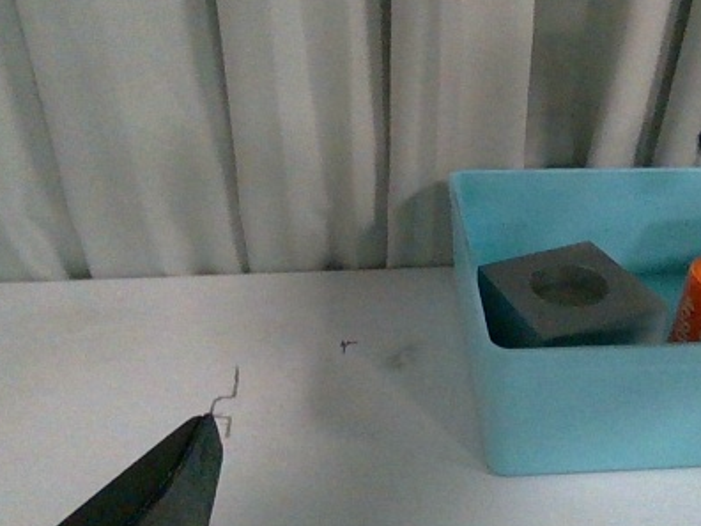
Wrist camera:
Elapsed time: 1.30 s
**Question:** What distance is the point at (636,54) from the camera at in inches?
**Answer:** 20.6 inches.

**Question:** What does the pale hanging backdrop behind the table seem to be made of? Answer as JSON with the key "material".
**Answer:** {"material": "fabric"}

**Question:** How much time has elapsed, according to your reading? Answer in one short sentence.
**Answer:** The elapsed time is 1.30 s.

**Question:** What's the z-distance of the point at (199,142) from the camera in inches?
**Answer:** 22.3 inches.

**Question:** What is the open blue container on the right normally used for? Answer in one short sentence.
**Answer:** It is normally used for holding or storing things.

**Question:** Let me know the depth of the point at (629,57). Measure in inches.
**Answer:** 20.6 inches.

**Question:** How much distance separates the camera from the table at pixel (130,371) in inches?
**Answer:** 21.0 inches.

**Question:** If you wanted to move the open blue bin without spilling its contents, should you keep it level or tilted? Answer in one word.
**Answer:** Level

